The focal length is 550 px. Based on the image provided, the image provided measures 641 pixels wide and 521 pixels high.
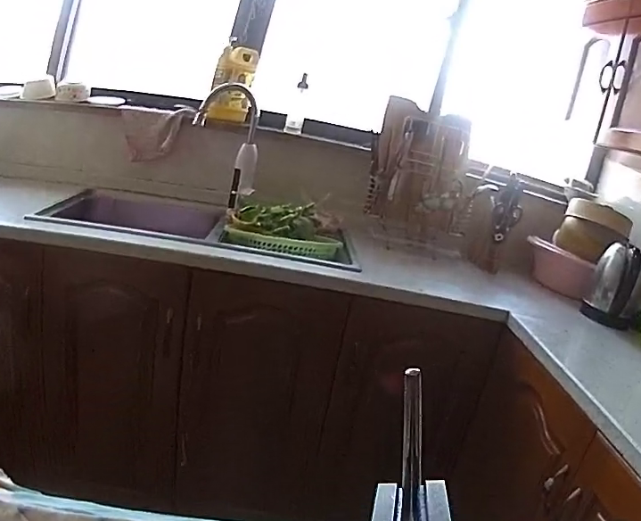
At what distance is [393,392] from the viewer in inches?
49.41

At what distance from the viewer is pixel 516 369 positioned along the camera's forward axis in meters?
1.11

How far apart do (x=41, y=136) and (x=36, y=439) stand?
3.048ft

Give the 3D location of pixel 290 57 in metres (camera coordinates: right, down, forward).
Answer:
(-0.117, -0.680, 1.759)

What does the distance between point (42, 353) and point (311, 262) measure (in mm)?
679

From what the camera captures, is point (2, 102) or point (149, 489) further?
point (2, 102)

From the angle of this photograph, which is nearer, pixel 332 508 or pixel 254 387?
pixel 254 387

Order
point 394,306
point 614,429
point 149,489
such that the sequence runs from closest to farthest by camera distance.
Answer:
point 614,429 < point 394,306 < point 149,489

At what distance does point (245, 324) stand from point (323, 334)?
0.568ft

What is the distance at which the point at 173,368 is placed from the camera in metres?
1.22

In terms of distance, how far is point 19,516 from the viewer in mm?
409

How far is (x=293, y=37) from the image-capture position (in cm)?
174.7

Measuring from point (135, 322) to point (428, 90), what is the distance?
48.05 inches

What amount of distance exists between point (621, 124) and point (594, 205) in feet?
0.86

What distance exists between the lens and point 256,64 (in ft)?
5.46

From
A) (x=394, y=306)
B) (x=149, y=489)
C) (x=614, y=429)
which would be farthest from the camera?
(x=149, y=489)

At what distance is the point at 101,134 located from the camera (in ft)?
5.25

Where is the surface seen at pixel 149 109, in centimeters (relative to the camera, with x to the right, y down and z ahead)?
(-52.6, -47.0, 158.7)

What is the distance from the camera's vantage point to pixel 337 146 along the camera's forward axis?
164.2 centimetres

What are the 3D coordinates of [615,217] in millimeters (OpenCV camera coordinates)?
(845, -153, 1440)

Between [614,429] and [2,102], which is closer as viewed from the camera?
[614,429]

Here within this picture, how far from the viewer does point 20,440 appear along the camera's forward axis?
4.058ft

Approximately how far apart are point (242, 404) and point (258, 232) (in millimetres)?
403
